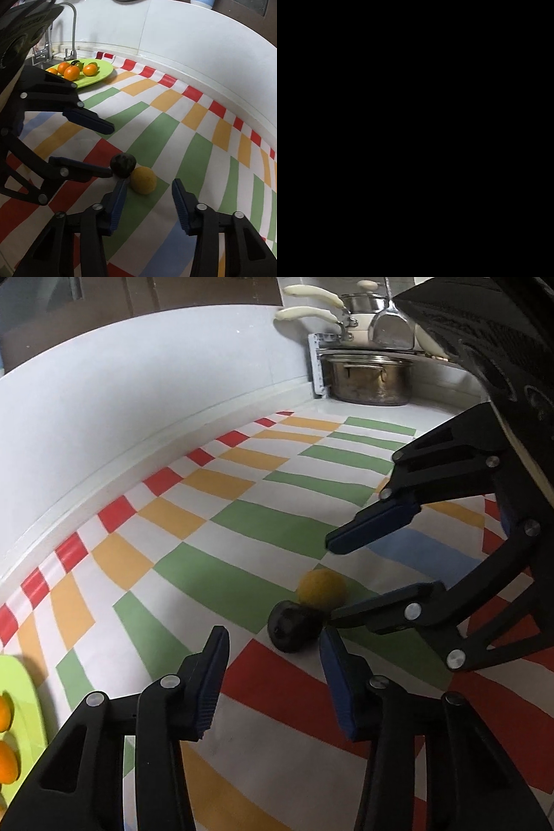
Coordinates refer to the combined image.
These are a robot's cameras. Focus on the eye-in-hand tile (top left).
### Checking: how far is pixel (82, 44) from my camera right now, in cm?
~42.0 centimeters

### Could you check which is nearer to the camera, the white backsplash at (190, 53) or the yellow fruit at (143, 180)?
the yellow fruit

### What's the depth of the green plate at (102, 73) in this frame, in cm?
~28.0 centimeters

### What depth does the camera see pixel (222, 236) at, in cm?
~10.0 centimeters

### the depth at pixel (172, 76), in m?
~0.318 meters

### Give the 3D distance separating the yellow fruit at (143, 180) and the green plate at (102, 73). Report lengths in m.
~0.267 meters

